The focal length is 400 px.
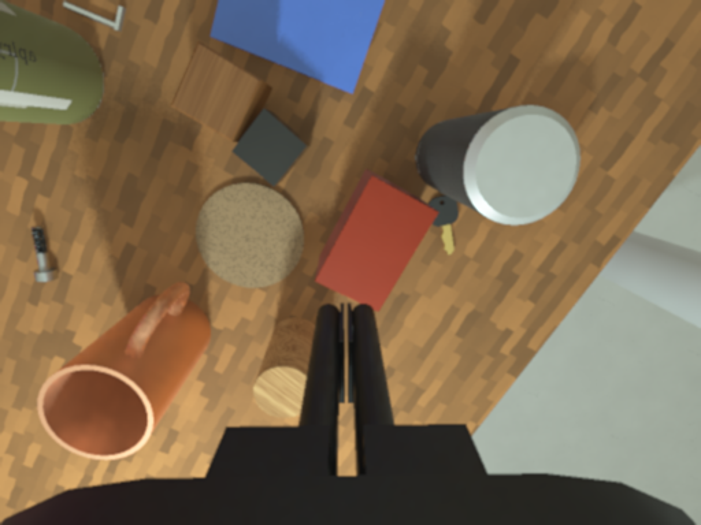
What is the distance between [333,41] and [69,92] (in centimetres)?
17.3

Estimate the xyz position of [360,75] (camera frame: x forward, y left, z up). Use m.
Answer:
(0.287, -0.007, 0.135)

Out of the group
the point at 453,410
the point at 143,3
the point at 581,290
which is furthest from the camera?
the point at 453,410

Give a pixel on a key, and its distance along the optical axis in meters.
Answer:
(445,219), 0.316 meters

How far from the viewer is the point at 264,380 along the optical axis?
27.0cm

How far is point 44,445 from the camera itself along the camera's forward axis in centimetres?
37.6

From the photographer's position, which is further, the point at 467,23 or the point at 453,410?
the point at 453,410

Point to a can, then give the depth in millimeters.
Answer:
[503,162], 176 millimeters

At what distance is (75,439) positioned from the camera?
25.0 centimetres

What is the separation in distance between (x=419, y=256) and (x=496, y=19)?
178mm

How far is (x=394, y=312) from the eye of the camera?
0.34 metres

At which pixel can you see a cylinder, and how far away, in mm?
(285, 368), 268 mm

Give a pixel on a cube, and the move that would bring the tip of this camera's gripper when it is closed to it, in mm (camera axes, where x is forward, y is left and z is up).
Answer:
(270, 146), offset (126, 52, 101)

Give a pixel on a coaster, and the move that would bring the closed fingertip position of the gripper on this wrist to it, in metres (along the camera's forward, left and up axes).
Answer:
[249, 235], offset (0.176, 0.079, 0.045)

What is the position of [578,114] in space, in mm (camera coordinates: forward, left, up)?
(297, -171, 111)

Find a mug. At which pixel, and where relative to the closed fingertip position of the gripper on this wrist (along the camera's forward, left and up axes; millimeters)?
(106,401), offset (144, 173, -76)

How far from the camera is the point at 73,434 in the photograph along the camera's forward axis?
9.87 inches

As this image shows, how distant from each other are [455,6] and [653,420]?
132.8 cm

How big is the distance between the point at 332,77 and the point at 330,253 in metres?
0.13

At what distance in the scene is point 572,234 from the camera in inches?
12.80

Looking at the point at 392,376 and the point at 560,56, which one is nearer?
the point at 560,56

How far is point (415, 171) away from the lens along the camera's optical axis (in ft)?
1.01

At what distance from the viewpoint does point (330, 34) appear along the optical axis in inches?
10.82
